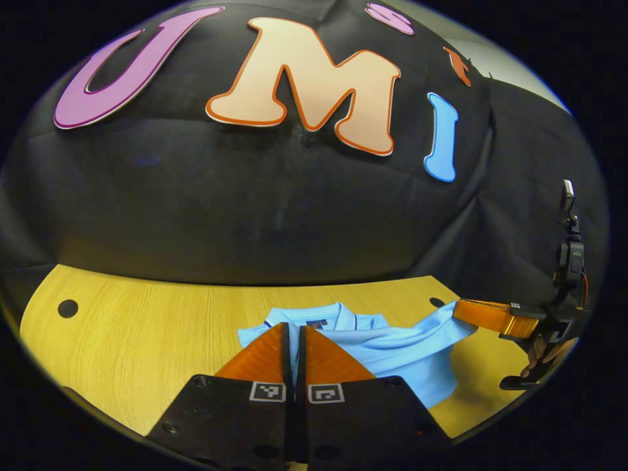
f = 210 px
depth of the point at (320, 203)
Measure in inches.
about 13.4 inches
depth of the point at (157, 295)
Measure in inches.
about 10.5 inches
depth of the point at (197, 287)
Measure in inches.
about 12.7 inches
depth of the point at (256, 192)
Measure in inches.
about 11.4 inches
depth of the point at (261, 259)
Measure in inches.
about 13.8 inches
